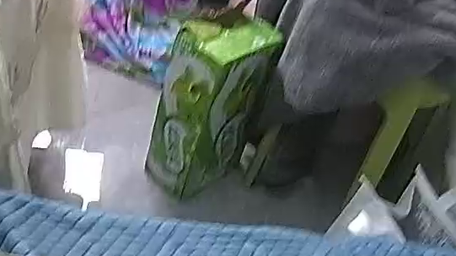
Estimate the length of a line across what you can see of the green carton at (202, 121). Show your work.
Actual size ≈ 39.2 cm
Endpoints: (178, 198), (239, 10)
Size in pixels = √((239 − 178)² + (198 − 10)²) = 198 px
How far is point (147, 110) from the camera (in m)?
1.255
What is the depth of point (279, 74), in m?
0.946
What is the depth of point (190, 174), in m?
1.023
